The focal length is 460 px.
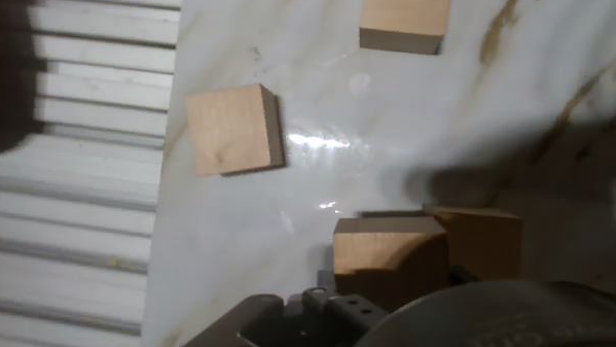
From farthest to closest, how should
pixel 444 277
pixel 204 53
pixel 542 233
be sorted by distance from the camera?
pixel 204 53 → pixel 542 233 → pixel 444 277

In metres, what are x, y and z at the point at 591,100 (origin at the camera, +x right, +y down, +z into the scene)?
(0.188, -0.048, 0.309)

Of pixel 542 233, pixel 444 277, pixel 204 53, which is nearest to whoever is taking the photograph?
pixel 444 277

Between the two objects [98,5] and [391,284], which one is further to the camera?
[98,5]

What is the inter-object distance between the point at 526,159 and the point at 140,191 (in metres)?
0.273

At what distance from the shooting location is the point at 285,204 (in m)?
0.332

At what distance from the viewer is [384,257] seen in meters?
0.187

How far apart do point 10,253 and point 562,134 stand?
0.408 m

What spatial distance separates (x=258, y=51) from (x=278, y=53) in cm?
1.4

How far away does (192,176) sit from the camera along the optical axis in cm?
33.9

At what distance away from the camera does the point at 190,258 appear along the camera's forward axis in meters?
0.340

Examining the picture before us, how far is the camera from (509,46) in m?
0.314

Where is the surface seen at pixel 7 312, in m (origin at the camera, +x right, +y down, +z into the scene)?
(-0.230, 0.106, 0.357)

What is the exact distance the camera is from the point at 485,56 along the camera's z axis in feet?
1.036

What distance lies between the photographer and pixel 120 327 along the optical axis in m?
0.347

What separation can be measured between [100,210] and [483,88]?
28.9 cm

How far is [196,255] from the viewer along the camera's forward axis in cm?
33.9

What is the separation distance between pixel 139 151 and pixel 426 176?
0.683 feet

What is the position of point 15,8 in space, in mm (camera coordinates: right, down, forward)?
(-221, -124, 352)

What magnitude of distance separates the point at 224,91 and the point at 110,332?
0.204 metres

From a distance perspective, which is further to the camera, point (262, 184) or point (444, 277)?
point (262, 184)

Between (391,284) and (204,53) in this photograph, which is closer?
(391,284)

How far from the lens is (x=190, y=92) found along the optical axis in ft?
1.110
